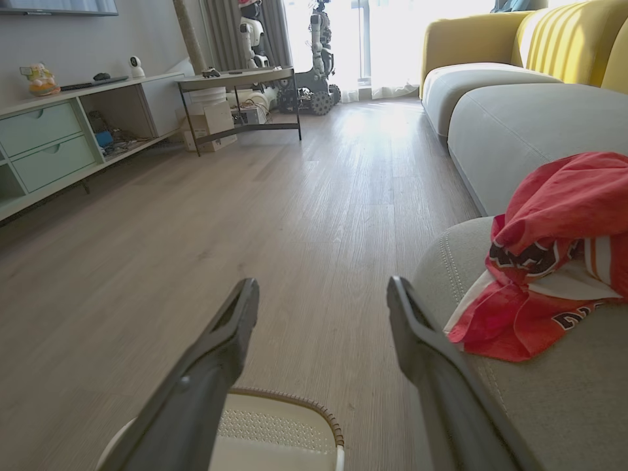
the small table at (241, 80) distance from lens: 2.18 m
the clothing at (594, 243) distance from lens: 0.26 m
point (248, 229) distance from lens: 1.32 m
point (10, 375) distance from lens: 0.80 m
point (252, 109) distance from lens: 2.94 m
